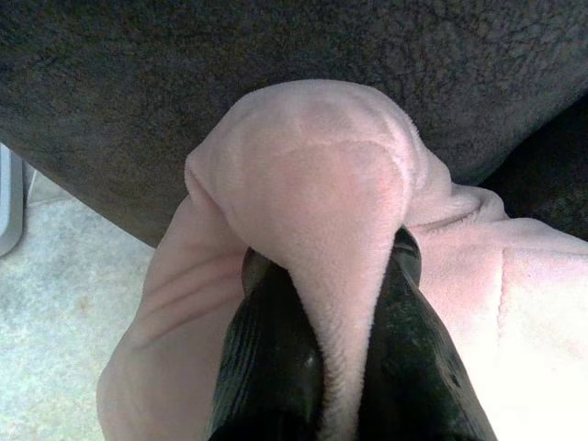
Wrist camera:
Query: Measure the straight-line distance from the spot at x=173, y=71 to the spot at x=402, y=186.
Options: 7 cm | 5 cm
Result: 7 cm
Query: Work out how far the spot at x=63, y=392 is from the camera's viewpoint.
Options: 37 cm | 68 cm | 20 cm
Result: 37 cm
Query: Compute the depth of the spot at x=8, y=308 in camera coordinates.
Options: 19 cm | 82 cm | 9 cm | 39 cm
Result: 39 cm
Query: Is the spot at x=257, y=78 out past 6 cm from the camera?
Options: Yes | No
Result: Yes
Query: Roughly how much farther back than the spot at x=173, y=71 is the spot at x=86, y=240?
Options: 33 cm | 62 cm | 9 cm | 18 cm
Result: 33 cm
